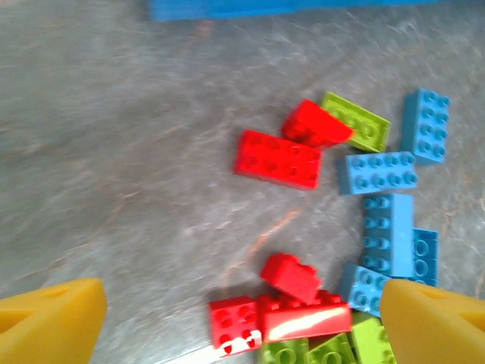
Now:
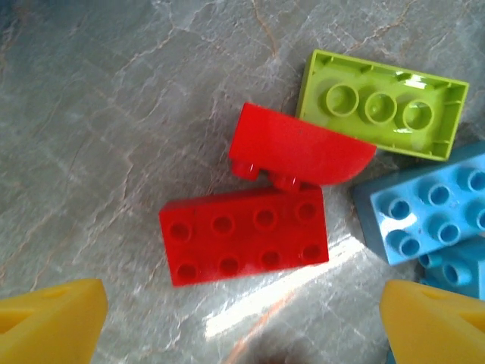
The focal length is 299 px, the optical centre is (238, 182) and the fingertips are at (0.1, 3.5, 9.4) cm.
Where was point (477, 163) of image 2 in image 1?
[394, 154]
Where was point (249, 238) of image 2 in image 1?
[288, 158]
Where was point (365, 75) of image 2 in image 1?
[349, 108]
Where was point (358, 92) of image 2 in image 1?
[345, 114]
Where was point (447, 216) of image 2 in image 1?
[380, 175]
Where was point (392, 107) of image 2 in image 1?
[359, 124]
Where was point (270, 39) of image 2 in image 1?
[309, 81]
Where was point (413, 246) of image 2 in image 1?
[365, 185]
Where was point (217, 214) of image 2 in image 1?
[275, 141]
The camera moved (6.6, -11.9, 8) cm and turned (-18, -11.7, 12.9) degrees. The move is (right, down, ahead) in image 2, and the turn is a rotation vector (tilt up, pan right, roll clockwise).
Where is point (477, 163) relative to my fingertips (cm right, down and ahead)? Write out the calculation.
In image 1: (394, 154)
Lens distortion: small
With the camera's turn undone = (394, 154) rotated by (18, 11.7, -12.9) degrees = (481, -13)
Disparity in y = -13 − 163 = -176 px
Pixels from centre = -13 − 182 = -195 px
Depth = (focal length × move down − pixels from centre × move ahead) ÷ disparity = (299 × (-11.9) − (-195) × 8) ÷ (-176) = (-3558.1 − (-1560)) ÷ (-176) = -1998.1 ÷ (-176) = 11.4 cm
Right of the camera = (x − centre x) × depth ÷ focal length = (477 − 238) × 11.4 ÷ 299 = 9.1 cm
Down from the camera = (y − centre y) × depth ÷ focal length = (163 − 182) × 11.4 ÷ 299 = -0.7 cm
Offset = (right, down, depth) − fingertips = (9.1, -0.7, 11.4) − (0.1, 3.5, 9.4) = (9.0, -4.2, 2.0) cm
Between the fingers? no
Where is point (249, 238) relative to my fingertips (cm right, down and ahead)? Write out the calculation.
In image 1: (288, 158)
Lens distortion: small
With the camera's turn undone = (288, 158) rotated by (18, 11.7, -12.9) degrees = (342, 33)
Disparity in y = 33 − 238 = -205 px
Pixels from centre = 33 − 182 = -149 px
Depth = (focal length × move down − pixels from centre × move ahead) ÷ disparity = (299 × (-11.9) − (-149) × 8) ÷ (-205) = (-3558.1 − (-1192)) ÷ (-205) = -2366.1 ÷ (-205) = 11.5 cm
Right of the camera = (x − centre x) × depth ÷ focal length = (249 − 238) × 11.5 ÷ 299 = 0.4 cm
Down from the camera = (y − centre y) × depth ÷ focal length = (238 − 182) × 11.5 ÷ 299 = 2.2 cm
Offset = (right, down, depth) − fingertips = (0.4, 2.2, 11.5) − (0.1, 3.5, 9.4) = (0.3, -1.3, 2.1) cm
Between the fingers? no
